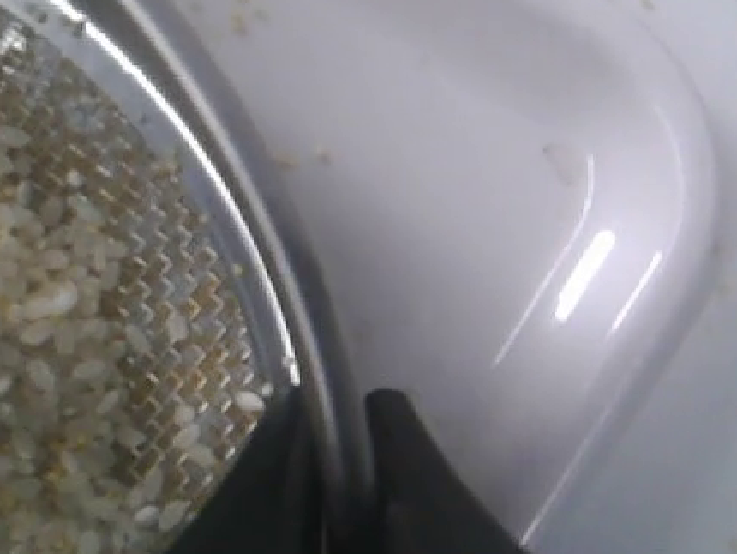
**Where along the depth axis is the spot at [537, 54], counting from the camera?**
14.9 cm.

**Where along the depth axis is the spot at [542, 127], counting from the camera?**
14.9 cm.

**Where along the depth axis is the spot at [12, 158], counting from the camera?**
12.3 cm.

